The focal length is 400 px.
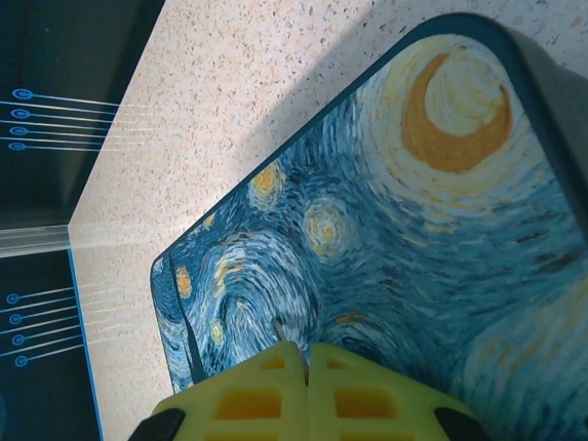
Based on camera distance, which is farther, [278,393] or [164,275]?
[164,275]

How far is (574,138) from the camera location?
59mm

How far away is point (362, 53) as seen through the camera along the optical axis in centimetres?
17.4

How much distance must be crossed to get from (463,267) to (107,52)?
0.430m

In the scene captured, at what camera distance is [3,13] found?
32.8cm

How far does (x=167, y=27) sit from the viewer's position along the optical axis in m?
0.327

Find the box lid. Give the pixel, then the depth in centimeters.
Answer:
(403, 232), 7.5 centimeters

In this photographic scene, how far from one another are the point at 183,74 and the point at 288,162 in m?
0.251

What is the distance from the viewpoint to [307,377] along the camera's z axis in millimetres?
75

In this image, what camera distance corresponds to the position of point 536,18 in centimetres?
12.0

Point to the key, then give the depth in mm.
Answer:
[278, 328], 109 mm

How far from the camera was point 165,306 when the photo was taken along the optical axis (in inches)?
6.56

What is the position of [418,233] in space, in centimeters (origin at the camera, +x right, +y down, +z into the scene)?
(2.3, 0.2, 7.3)

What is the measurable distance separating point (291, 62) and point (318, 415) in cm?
18.8

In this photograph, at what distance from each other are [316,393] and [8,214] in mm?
783

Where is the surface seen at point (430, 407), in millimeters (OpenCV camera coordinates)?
(22, 30, 64)

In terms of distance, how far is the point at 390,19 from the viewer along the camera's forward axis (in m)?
0.161

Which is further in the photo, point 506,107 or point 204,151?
point 204,151

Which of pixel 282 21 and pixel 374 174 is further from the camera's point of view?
pixel 282 21
